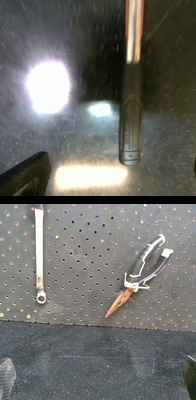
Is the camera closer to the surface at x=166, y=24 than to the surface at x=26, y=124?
yep
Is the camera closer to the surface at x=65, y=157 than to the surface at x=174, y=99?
nope
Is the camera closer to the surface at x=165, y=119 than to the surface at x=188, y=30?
nope
